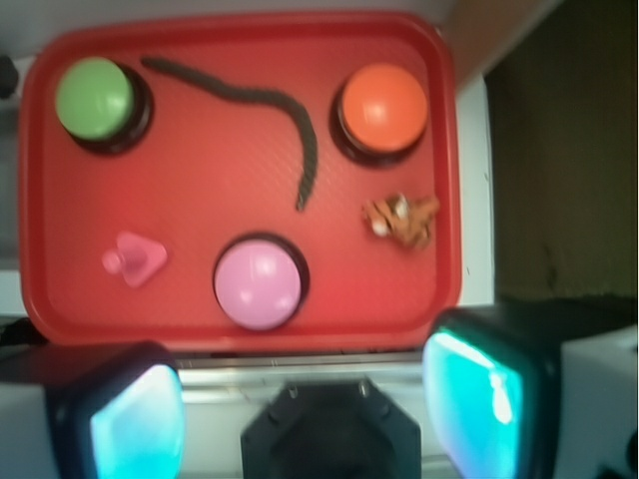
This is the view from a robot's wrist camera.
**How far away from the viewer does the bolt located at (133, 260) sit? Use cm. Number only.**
27.2

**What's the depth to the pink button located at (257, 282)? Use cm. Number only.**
26.1

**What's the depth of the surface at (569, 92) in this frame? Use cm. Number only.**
22.6

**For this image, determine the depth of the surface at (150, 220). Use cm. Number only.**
29.6

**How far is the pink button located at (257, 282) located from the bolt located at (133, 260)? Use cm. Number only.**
10.8

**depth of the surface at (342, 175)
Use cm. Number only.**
29.8

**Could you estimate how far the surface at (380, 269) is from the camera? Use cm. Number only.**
29.5

